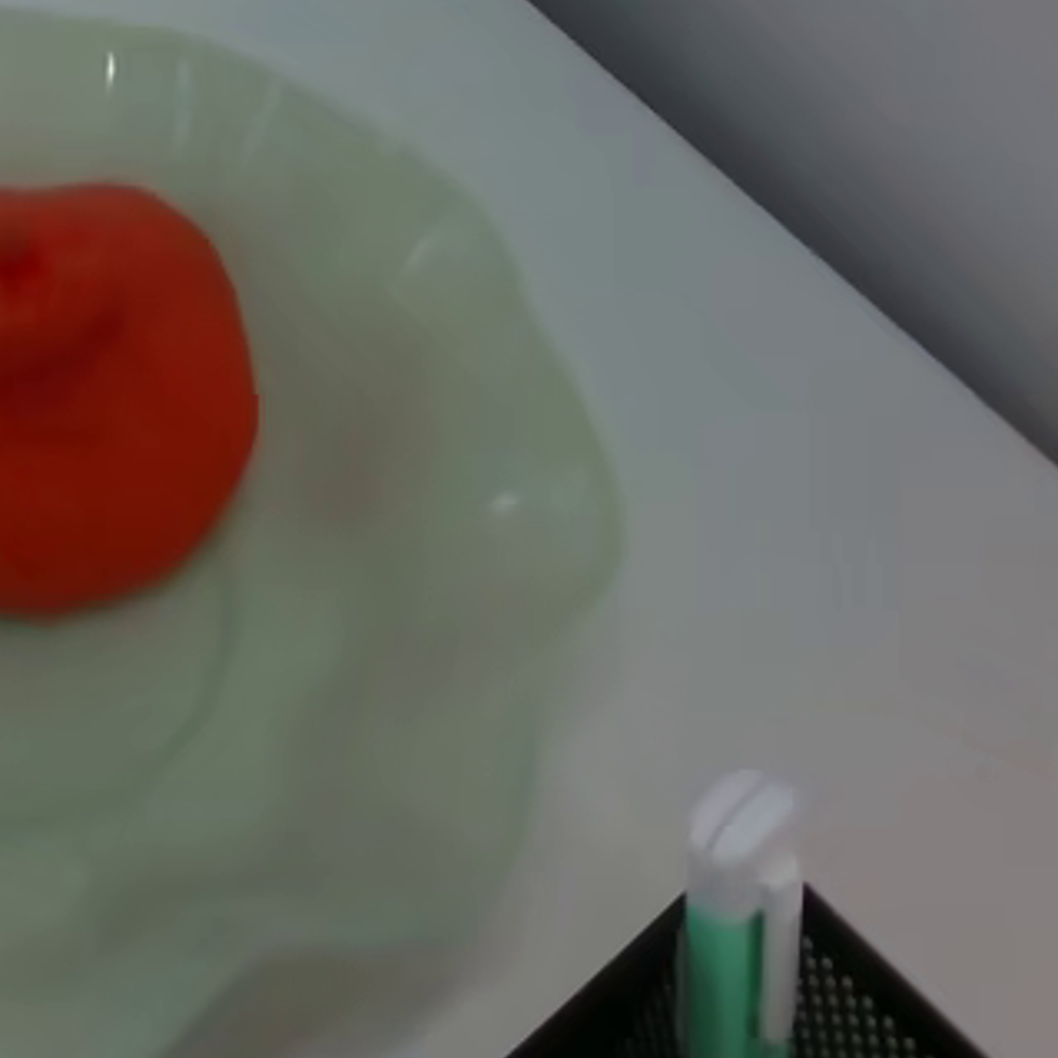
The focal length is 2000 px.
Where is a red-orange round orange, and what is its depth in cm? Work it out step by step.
Pixel: (34, 393)
Opposite edges: (20, 191), (43, 618)
Size in the image = √((43 - 20)² + (618 - 191)²) = 428 px
Physical size ≈ 8.0 cm
Distance from the camera = focal length · physical size / size in the image = 2000 · 8.0 / 428 = 37.4 cm
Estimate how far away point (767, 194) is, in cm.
51.0
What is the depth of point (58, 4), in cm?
49.3
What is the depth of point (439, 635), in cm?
37.6
